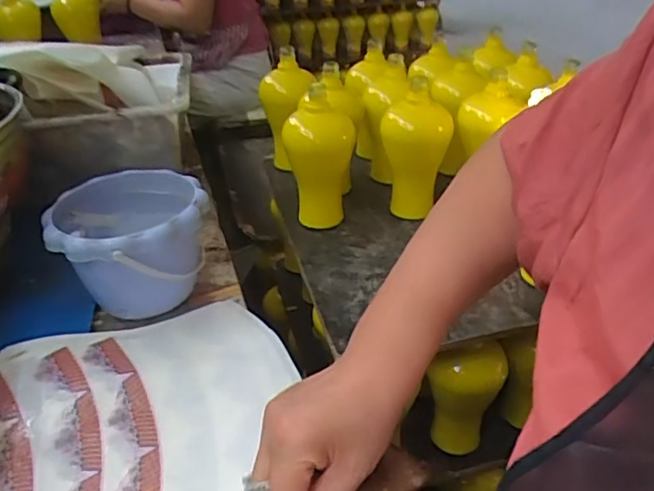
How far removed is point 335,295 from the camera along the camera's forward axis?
2.482 feet

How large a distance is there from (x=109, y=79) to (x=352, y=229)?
0.404 meters

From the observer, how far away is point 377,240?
882 mm

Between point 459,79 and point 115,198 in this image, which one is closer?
point 115,198

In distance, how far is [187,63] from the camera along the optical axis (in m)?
0.917

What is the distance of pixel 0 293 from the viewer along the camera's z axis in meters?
0.656

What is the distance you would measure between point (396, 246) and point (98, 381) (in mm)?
490

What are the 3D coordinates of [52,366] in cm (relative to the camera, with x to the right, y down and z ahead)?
(-25.1, 11.1, 52.9)

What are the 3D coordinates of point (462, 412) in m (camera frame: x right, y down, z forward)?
(0.179, 0.220, 0.762)

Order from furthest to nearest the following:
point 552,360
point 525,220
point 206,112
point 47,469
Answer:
point 206,112 → point 47,469 → point 525,220 → point 552,360

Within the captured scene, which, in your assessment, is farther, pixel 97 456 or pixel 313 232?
pixel 313 232

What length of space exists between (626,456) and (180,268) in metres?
0.450

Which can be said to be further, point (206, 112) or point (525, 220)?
point (206, 112)

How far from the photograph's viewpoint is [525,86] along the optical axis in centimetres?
102.1

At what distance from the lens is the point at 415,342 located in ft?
1.223

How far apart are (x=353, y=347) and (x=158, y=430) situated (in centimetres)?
19.6

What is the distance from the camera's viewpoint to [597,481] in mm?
218

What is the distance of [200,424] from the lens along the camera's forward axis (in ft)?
1.593

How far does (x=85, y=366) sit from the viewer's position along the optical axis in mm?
529

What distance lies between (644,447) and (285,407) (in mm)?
209

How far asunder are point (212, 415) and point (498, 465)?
48.4 cm

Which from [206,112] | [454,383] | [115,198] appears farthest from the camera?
[206,112]

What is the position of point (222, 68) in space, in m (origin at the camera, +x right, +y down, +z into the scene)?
(-0.432, -0.731, 2.394)
